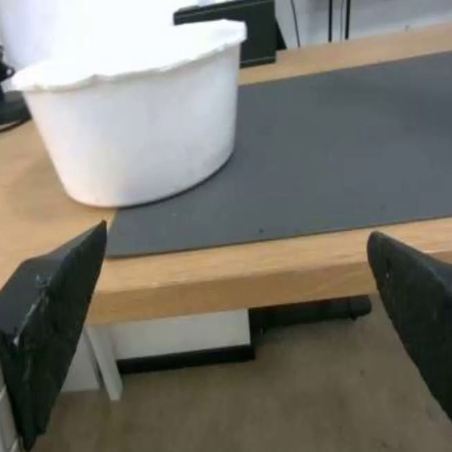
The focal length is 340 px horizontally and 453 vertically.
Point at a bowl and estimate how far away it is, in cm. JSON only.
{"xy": [133, 116], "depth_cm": 27.0}
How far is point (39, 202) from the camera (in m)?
0.363
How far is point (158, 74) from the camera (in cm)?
25.7
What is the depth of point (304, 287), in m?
0.238
